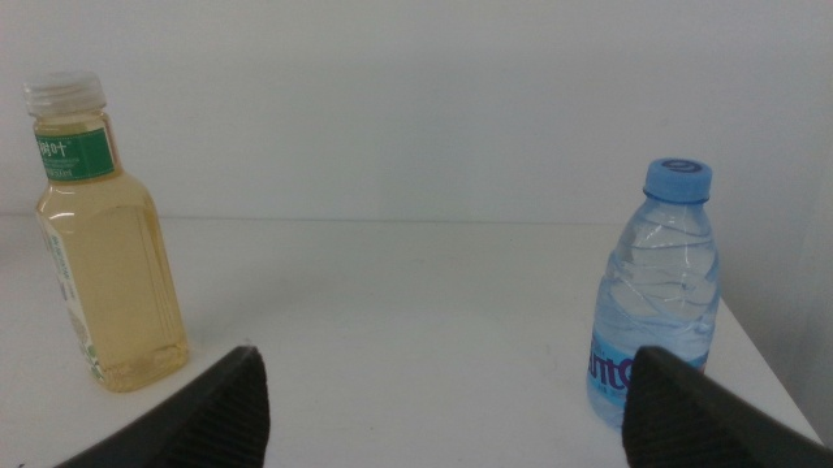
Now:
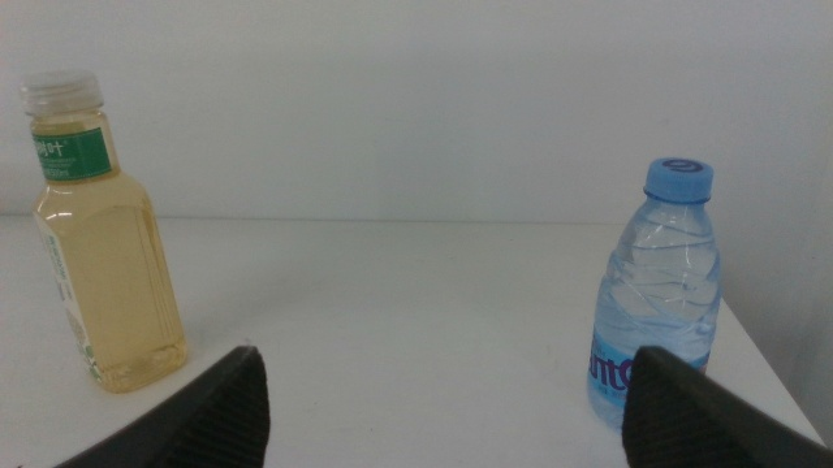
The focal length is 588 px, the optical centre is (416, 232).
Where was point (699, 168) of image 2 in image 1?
[698, 168]
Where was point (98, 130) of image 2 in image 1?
[101, 131]
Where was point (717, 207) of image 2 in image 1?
[716, 207]
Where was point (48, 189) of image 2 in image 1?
[51, 189]
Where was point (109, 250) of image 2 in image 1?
[112, 250]
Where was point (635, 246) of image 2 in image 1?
[635, 246]
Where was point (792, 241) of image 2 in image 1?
[791, 241]
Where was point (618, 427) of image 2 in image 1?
[618, 426]
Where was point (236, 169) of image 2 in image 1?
[237, 169]
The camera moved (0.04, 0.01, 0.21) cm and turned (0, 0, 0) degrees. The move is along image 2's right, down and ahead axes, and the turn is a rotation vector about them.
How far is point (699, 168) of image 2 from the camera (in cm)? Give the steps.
Same point in image 1: (698, 168)
Lens distortion: small
With the camera's turn undone = (698, 168) rotated by (0, 0, 0) degrees = (698, 168)
Parallax in x = 698 - 699 = -1 px, too small to triangulate
Depth ≈ 29.7 cm
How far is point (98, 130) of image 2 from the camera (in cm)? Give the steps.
Same point in image 1: (101, 131)
Lens distortion: small
With the camera's turn undone = (101, 131) rotated by (0, 0, 0) degrees = (101, 131)
Parallax in x = 101 - 98 = 3 px, too small to triangulate
Depth ≈ 33.5 cm
